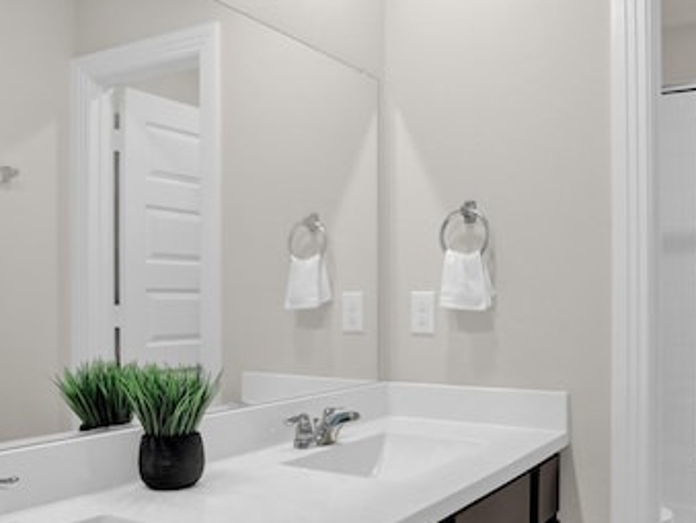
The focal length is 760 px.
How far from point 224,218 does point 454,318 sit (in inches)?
30.5

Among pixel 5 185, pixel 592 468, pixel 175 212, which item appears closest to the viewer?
pixel 5 185

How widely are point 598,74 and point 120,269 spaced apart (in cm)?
132

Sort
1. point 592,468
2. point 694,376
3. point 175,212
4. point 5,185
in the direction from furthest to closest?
point 694,376
point 592,468
point 175,212
point 5,185

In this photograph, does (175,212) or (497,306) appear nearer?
(175,212)

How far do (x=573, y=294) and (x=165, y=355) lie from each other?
42.6 inches

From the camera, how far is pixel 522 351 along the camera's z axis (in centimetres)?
211

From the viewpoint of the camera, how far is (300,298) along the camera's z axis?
6.84ft

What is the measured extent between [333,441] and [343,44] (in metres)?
1.15

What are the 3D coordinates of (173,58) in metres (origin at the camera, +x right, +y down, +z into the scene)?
(-0.38, -0.44, 1.69)

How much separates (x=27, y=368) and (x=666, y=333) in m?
2.90

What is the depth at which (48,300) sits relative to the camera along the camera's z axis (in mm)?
1412

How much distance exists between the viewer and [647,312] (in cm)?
192

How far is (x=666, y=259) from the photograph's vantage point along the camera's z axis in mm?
3425

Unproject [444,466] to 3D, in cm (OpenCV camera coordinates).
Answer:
(21, 44, 160)

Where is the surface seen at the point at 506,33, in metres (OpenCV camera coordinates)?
(0.45, -0.65, 2.17)

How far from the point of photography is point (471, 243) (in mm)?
2211

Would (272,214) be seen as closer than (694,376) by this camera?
Yes

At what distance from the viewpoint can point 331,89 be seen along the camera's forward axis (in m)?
2.22

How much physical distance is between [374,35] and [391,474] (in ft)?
4.37

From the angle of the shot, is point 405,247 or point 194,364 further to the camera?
point 405,247

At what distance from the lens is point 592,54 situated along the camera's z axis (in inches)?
79.7

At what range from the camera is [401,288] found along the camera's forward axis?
2339 millimetres
